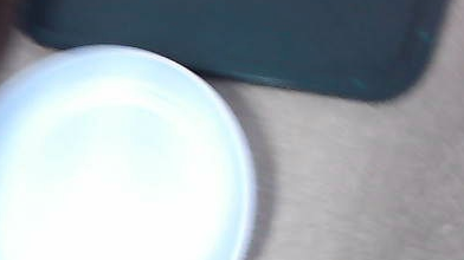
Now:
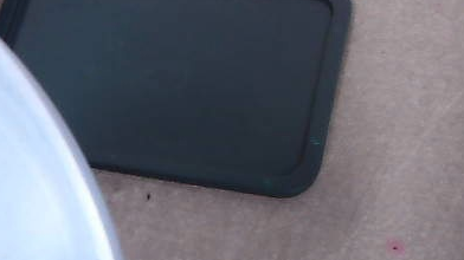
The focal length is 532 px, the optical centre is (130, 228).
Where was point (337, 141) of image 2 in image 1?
[451, 33]
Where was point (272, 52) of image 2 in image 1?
out of view
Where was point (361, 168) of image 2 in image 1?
out of view
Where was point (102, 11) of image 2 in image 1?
out of view
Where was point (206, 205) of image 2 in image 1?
[282, 110]
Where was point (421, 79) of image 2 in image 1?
out of view
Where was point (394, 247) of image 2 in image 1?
out of view
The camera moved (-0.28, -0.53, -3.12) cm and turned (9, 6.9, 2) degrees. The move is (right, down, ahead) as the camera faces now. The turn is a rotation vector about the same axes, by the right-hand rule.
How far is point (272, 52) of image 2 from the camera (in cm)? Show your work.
Same point in image 1: out of view, so can't triangulate
Depth: about 38.5 cm
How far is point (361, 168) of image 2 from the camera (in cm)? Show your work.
Same point in image 1: out of view, so can't triangulate
Depth: about 35.0 cm
